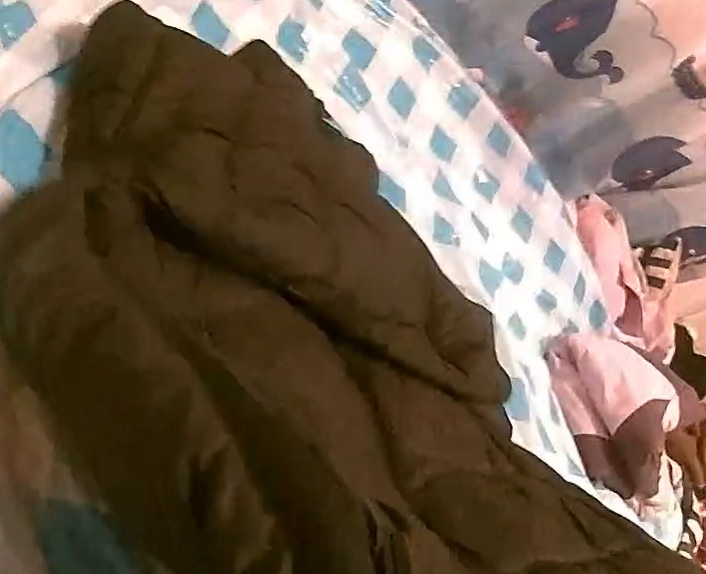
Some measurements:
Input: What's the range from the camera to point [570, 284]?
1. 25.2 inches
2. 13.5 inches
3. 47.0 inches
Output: 3
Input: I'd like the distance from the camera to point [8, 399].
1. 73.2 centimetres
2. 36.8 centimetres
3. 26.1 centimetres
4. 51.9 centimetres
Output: 3
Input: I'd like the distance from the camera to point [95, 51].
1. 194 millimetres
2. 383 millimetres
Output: 2
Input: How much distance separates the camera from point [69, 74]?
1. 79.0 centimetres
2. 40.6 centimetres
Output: 2
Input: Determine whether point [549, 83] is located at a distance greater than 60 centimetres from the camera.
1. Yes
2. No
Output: 1
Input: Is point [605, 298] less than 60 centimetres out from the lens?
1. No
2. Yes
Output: 1
